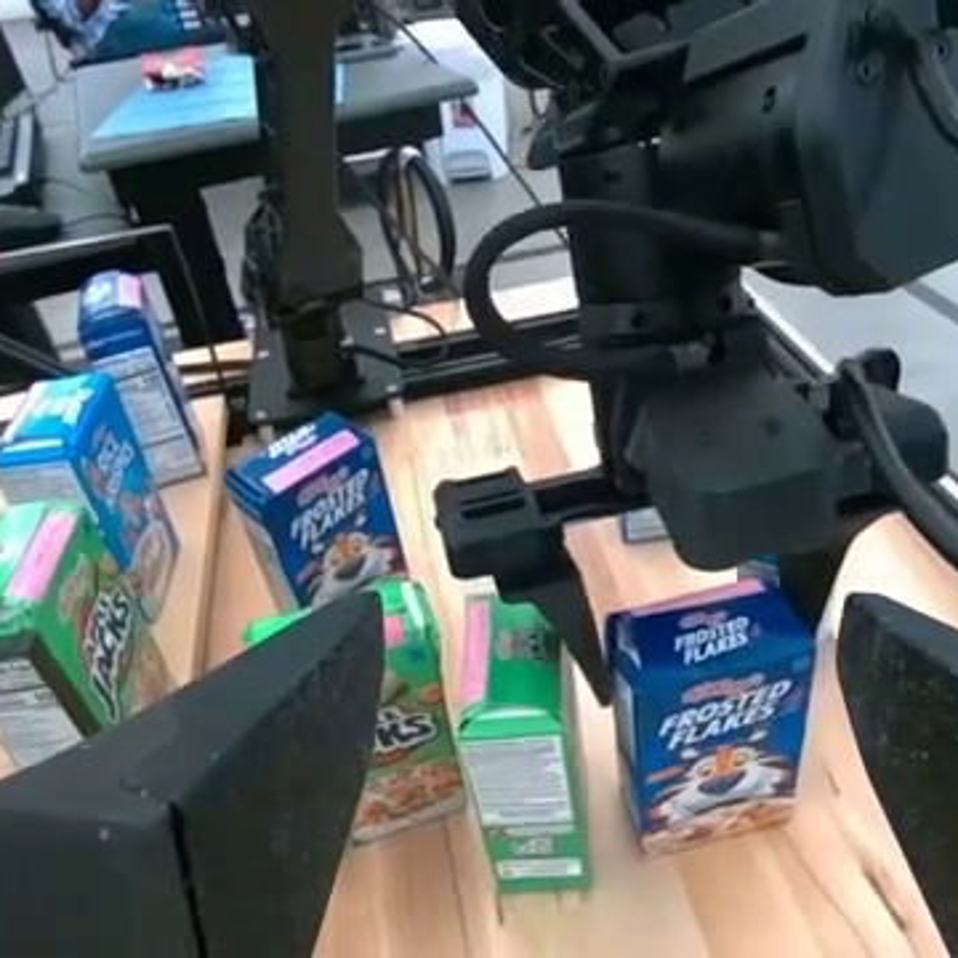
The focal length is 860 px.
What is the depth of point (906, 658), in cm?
8.8
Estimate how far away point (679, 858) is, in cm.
39.0
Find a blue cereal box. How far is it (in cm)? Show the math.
Position in the image: (711, 653)
Endpoints: (615, 725), (806, 705)
Apparent span = sqrt((806 - 615)^2 + (725 - 705)^2) = 192 px
Actual span ≈ 7.8 cm
Depth = focal length * actual span / apparent span = 860 * 7.8 / 192 = 34.9 cm
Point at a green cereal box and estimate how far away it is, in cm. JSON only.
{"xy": [413, 789], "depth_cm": 39.8}
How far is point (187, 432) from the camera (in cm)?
57.3
